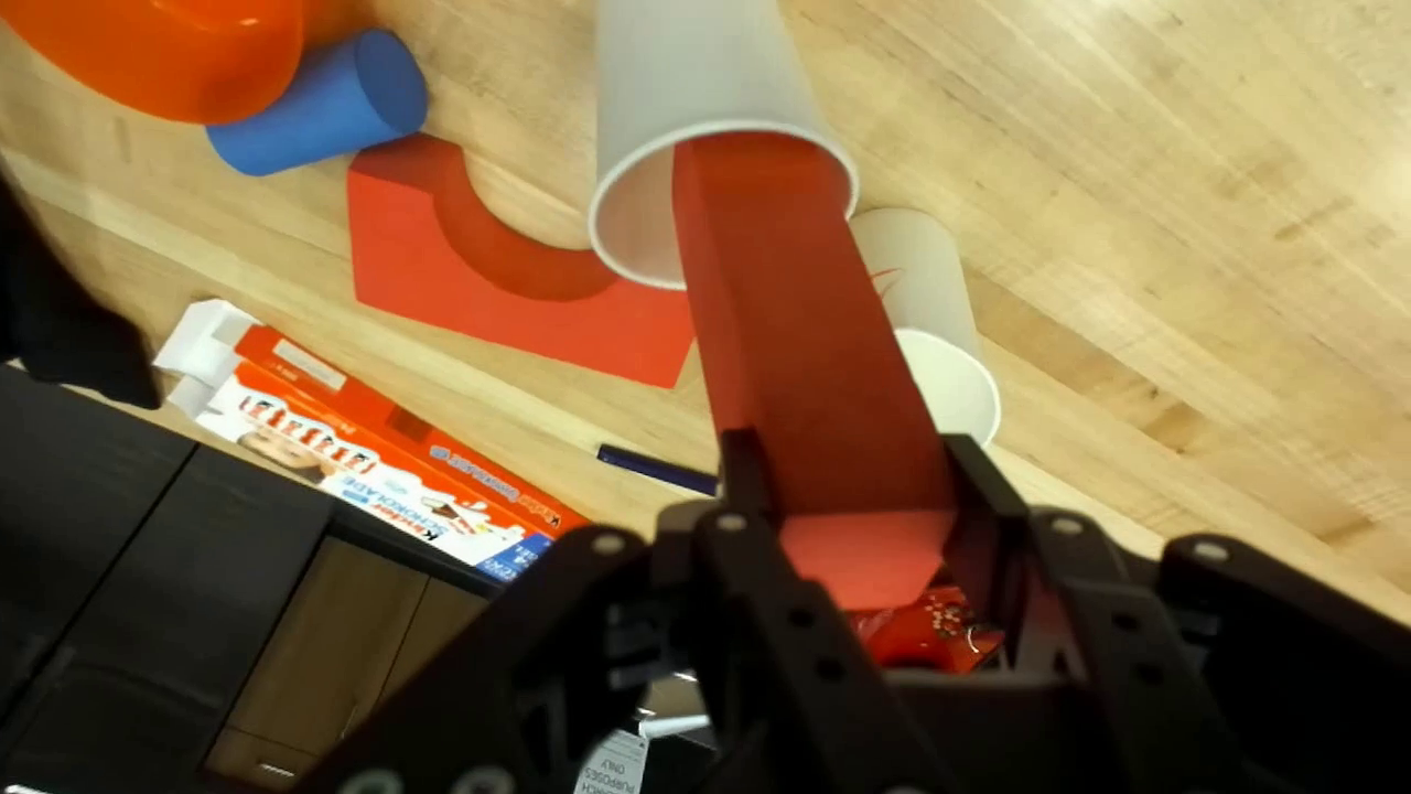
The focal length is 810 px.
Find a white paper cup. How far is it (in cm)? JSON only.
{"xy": [707, 66], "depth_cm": 22.2}
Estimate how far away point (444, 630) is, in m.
2.537
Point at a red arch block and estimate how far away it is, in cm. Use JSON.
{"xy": [518, 288], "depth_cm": 34.8}
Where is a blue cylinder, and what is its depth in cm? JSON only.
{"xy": [320, 104], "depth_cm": 28.9}
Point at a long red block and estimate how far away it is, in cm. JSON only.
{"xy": [805, 330], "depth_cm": 17.6}
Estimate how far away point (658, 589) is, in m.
0.116
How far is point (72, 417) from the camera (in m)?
2.195
